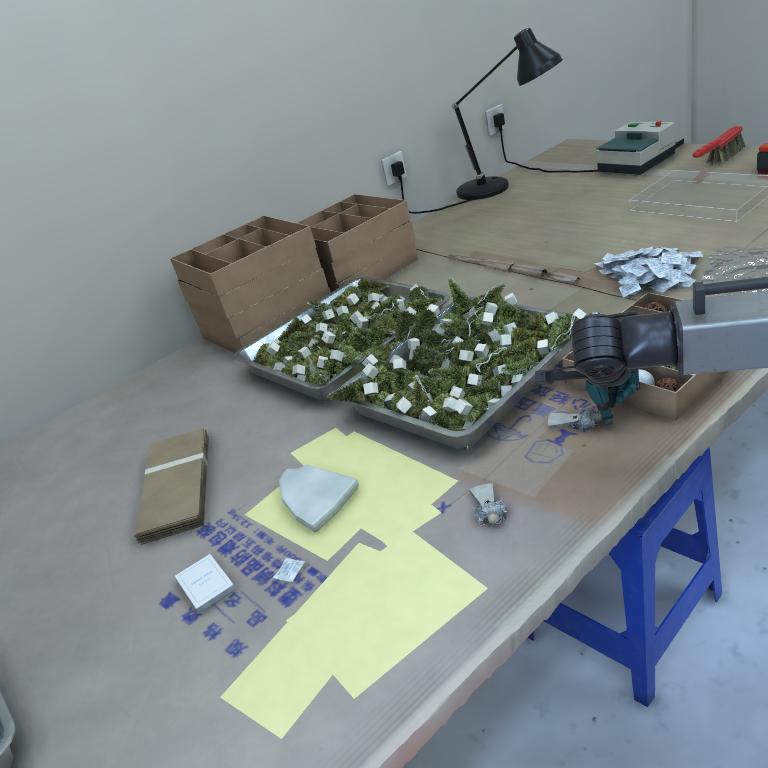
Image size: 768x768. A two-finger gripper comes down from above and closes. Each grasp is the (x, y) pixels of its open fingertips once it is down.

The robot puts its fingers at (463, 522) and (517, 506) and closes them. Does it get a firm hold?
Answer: Yes

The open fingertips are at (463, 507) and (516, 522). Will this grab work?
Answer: Yes

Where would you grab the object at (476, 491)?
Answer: [[460, 514], [515, 502]]

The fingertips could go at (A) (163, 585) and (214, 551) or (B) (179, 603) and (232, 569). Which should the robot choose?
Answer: B

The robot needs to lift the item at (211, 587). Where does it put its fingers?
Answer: [[180, 600], [230, 569]]

